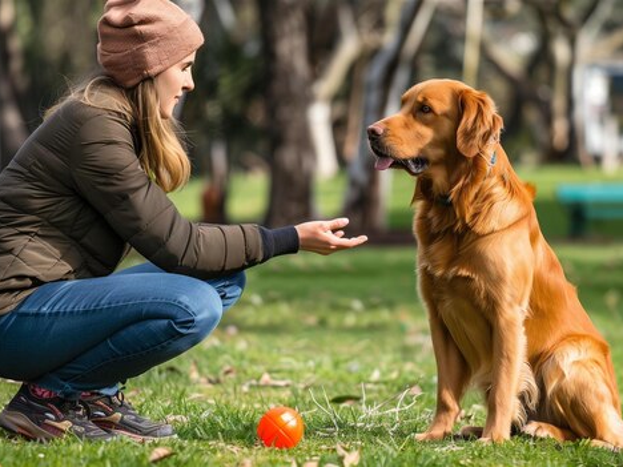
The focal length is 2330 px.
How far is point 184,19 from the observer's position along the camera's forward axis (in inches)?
353

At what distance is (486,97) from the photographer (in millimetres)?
9789

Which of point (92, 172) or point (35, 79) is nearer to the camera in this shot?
point (92, 172)

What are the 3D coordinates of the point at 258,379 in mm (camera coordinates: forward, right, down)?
(13123, -296, 824)

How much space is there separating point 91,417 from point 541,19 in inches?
2383

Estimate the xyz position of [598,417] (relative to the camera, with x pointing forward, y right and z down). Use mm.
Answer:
(9655, 1187, 760)

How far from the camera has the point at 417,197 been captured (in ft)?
32.8

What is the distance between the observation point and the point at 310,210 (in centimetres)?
3386

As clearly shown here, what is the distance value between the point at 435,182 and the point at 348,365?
4920 millimetres

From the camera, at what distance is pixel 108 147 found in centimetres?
855

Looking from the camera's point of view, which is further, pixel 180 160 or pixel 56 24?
pixel 56 24

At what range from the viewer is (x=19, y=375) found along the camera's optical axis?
348 inches

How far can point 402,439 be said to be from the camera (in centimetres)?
965

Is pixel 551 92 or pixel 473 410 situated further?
pixel 551 92

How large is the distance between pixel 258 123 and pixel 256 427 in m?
32.7

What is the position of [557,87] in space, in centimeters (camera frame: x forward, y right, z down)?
(7255, 764, -455)

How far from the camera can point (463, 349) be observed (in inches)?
391

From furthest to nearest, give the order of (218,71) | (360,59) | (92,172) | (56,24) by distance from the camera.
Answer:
(360,59) > (56,24) > (218,71) > (92,172)

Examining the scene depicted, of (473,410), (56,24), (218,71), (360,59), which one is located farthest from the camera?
(360,59)

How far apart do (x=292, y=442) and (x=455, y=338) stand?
119 cm

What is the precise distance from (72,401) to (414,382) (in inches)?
173

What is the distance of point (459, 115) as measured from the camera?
9816 millimetres

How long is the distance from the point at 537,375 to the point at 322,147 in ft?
185
